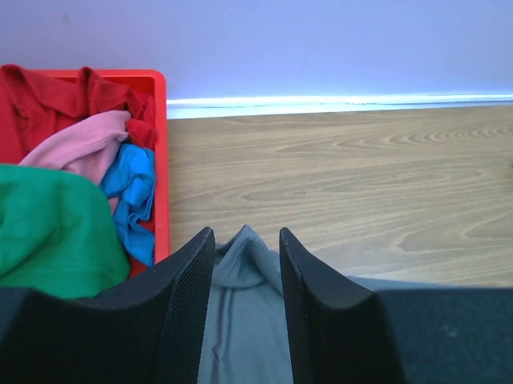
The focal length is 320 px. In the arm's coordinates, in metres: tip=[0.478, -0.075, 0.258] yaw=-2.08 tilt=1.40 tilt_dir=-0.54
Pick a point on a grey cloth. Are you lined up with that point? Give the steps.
Grey cloth: at (244, 350)
Spot straight below the gripper: (224, 316)
Error right in the image ≈ 0.022 m
Error up in the image ≈ -0.033 m
Image right, in the arm's axes = (cos(yaw), sin(yaw)) = (cos(-2.08), sin(-2.08)) = (-0.487, -0.873)
Image up, in the arm's axes = (-sin(yaw), cos(yaw)) = (0.873, -0.487)
Move = error right * image right + error up * image up = 0.022 * (-0.487, -0.873) + (-0.033) * (0.873, -0.487) = (-0.040, -0.003) m
New position = tip + move = (0.478, -0.075) + (-0.040, -0.003) = (0.438, -0.078) m
Length of the move = sqrt((-0.040)^2 + (-0.003)^2) = 0.040 m
Lined up (within 0.02 m)? 0.040 >= 0.02, so no
